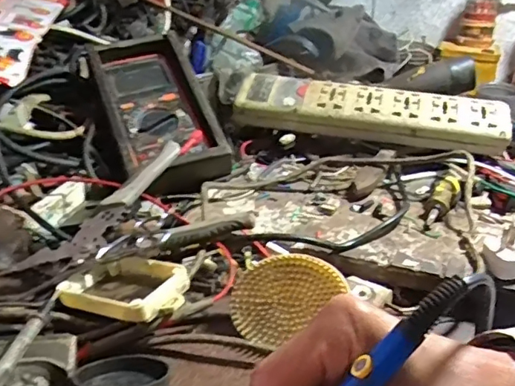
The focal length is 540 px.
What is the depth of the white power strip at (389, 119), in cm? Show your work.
Endpoints: (235, 99), (512, 129)
Real span ~ 33.8 cm
Span in pixels = sqrt((512 - 235)**2 + (129 - 99)**2) = 279 px
Depth = focal length * real span / span in pixels = 540 * 33.8 / 279 = 65.4 cm
